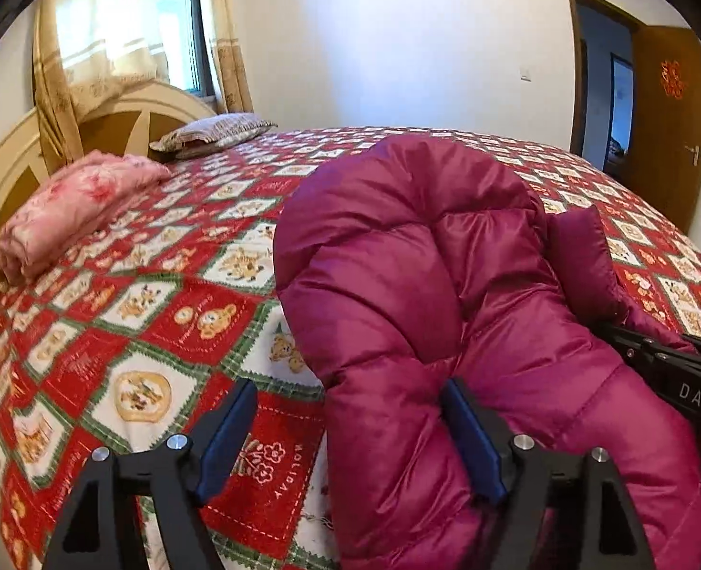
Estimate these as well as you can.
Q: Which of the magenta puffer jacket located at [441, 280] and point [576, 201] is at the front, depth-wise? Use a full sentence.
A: Of the magenta puffer jacket located at [441, 280] and point [576, 201], the camera is closer to the magenta puffer jacket located at [441, 280].
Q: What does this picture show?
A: It shows black gripper fingers at a puffy magenta garment over a bed with a colourful patterned cover.
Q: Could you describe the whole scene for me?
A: A bedroom is seen from just behind black gripper fingers, with a shiny magenta padded garment in front of them. The bed has a red, white and green patchwork-style cover with cartoon animals, and a pillow and a folded pink cover lie near the headboard. Curtains hang by a window on the left, and a brown door stands open on the right.
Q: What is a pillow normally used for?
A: Resting your head while sleeping
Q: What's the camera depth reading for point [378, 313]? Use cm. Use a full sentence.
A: Relative to the camera, point [378, 313] sits at a depth of 11.8 centimetres.
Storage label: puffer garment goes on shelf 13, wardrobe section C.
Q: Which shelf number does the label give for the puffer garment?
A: The label says it goes on shelf 13.
